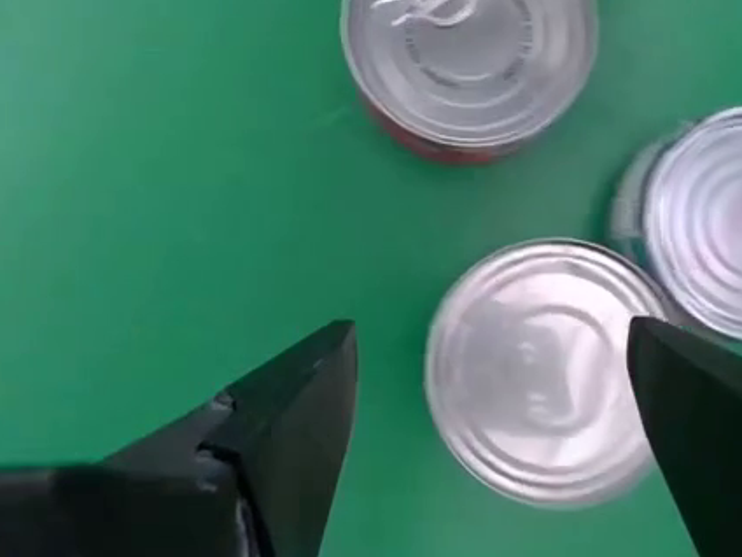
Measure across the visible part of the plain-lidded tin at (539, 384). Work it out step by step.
Physical span ≈ 8.8 cm
Opposite edges: (531, 505), (550, 238)
Apparent span = √((550 − 531)² + (505 − 238)²) = 268 px
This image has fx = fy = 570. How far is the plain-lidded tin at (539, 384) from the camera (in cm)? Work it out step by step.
Depth = focal length × physical span ÷ apparent span = 570 × 8.8 ÷ 268 = 18.7 cm
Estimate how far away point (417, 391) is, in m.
0.218
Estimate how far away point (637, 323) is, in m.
0.106
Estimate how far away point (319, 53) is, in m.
0.227
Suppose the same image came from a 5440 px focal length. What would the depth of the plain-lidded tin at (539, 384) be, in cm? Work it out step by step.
Depth = focal length × physical span ÷ apparent span = 5440 × 8.8 ÷ 268 = 178.6 cm
